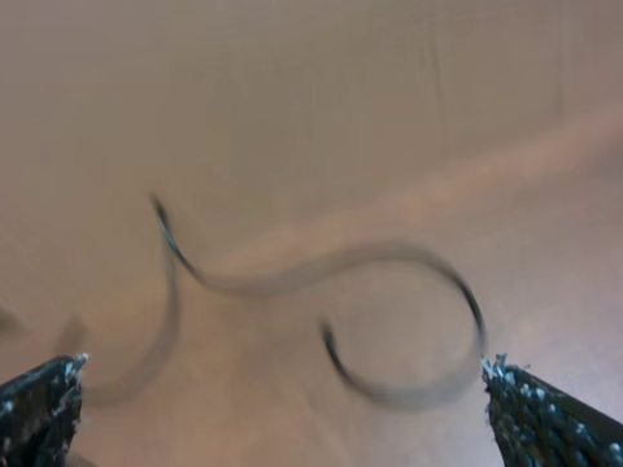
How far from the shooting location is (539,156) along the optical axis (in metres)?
0.518

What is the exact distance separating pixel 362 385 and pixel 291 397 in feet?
0.229

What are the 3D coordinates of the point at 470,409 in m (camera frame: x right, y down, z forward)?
(0.128, 0.142, 0.346)

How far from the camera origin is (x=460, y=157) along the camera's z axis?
56.4 cm

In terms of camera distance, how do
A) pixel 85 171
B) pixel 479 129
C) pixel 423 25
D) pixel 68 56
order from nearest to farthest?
pixel 68 56, pixel 423 25, pixel 85 171, pixel 479 129

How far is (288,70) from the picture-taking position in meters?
0.460

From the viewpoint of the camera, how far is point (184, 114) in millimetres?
469

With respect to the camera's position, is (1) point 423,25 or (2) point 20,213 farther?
(2) point 20,213

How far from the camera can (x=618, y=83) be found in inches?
21.48

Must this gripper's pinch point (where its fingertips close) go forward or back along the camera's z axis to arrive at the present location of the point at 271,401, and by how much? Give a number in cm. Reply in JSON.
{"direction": "forward", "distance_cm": 31.1}

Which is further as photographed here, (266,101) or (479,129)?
(479,129)

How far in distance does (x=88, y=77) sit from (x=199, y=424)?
37.3 centimetres

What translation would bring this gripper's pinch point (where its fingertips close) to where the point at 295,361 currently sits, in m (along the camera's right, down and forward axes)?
(-0.011, 0.097, 0.335)

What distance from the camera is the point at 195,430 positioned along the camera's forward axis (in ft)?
1.348

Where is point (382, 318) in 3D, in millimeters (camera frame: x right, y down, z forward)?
(71, 86, 433)

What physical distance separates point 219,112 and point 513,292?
359 millimetres

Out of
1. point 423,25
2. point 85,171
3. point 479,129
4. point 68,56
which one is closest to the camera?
point 68,56

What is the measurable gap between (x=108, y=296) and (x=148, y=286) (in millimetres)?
70

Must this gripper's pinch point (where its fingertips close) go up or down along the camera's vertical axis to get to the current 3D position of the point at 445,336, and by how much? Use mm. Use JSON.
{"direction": "down", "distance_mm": 62}

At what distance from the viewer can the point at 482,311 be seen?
402mm

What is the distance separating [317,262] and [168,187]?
0.686 feet

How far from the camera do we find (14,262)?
55.2 centimetres

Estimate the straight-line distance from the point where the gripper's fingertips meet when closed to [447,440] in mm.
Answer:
295

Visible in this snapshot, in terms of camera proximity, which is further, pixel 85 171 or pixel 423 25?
pixel 85 171

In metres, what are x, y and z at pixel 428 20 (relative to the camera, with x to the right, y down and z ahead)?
(0.125, -0.228, 0.454)

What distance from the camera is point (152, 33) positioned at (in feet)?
1.346

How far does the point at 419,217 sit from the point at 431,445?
26.0 cm
